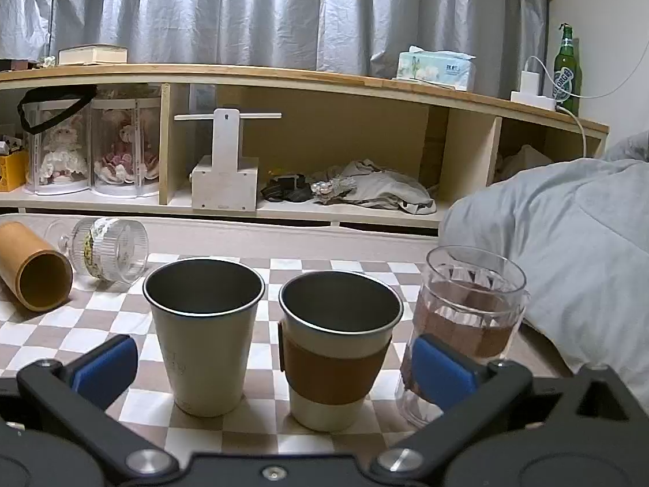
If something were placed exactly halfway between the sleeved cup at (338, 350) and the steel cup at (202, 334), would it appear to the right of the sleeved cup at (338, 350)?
no
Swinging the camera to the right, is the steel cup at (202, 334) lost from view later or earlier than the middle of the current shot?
earlier
